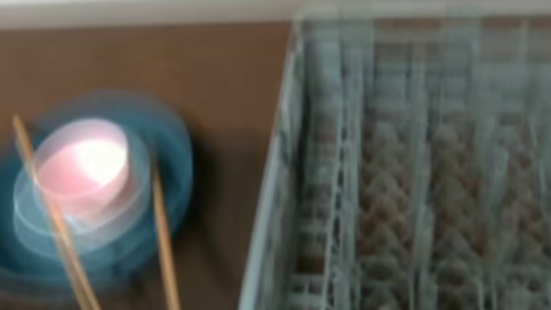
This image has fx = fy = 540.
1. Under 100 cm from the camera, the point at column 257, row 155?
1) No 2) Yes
2
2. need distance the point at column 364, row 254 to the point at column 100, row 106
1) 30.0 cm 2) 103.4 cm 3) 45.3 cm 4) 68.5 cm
1
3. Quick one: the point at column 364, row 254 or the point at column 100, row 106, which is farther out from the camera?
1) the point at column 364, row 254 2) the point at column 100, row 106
2
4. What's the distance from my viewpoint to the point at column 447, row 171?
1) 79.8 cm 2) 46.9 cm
2
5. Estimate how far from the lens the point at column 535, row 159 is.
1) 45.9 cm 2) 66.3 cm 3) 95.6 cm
1
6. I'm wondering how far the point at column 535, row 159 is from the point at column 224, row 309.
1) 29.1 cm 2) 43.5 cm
1
